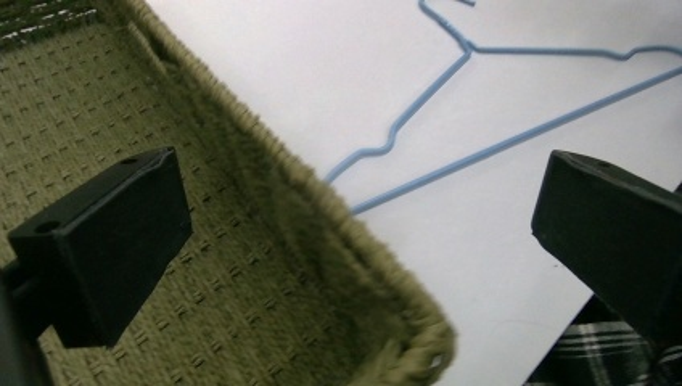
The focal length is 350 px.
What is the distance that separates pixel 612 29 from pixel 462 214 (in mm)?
302

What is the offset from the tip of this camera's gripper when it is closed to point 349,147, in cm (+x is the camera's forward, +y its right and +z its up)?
(15.0, 0.2, 2.9)

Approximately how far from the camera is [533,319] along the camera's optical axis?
0.659ft

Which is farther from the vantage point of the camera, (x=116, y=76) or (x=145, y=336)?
(x=116, y=76)

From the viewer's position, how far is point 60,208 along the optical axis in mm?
61

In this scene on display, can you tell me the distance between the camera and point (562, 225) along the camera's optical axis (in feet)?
0.26

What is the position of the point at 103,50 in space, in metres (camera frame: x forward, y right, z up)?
(0.286, -0.197, 0.118)

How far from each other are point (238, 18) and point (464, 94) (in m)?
0.22

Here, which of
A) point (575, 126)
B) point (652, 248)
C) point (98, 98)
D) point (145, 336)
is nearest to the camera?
point (652, 248)

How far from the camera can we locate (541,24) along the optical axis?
1.174 feet

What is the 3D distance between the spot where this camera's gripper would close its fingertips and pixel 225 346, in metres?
0.13

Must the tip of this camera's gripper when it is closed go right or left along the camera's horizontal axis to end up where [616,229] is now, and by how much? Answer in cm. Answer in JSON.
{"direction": "right", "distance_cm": 4.9}

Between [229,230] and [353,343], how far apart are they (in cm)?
9.8

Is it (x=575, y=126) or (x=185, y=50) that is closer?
(x=185, y=50)

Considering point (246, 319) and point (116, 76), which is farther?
point (116, 76)

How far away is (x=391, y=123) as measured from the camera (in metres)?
0.27

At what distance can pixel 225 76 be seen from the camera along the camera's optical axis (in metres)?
0.29

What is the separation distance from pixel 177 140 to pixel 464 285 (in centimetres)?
21.3

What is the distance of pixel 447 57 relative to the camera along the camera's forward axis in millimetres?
320

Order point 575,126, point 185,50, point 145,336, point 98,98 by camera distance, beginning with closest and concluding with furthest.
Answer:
point 185,50 < point 145,336 < point 98,98 < point 575,126

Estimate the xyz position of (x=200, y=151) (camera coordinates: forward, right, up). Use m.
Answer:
(0.241, -0.097, 0.029)

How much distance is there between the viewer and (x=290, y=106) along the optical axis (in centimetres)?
27.4

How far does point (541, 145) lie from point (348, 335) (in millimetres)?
209

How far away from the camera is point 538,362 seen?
0.19 meters

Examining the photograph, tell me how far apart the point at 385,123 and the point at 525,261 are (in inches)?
5.45

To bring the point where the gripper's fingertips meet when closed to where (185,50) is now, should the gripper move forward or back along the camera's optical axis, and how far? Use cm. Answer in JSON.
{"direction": "forward", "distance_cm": 2.5}

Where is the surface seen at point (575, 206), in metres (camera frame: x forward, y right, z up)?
(0.076, 0.051, -0.003)
